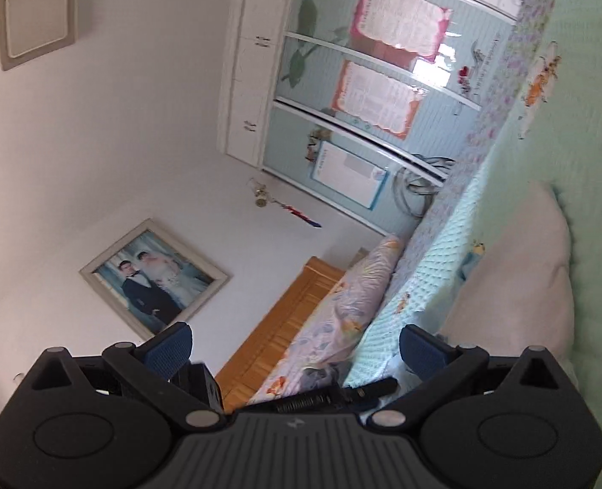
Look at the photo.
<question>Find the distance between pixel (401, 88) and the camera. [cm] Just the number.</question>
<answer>196.1</answer>
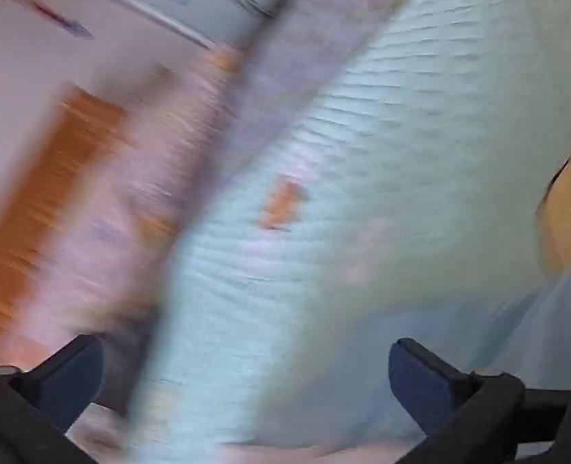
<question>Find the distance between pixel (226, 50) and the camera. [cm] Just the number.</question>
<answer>139.0</answer>
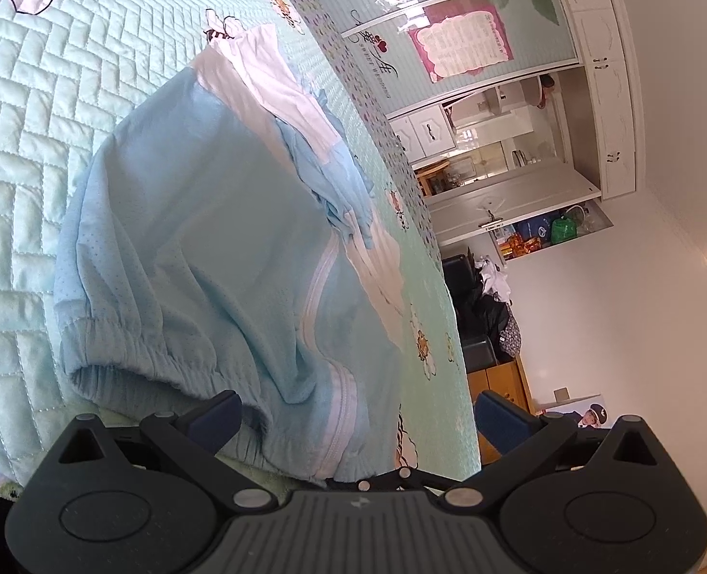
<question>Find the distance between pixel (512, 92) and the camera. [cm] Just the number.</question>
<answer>252.2</answer>
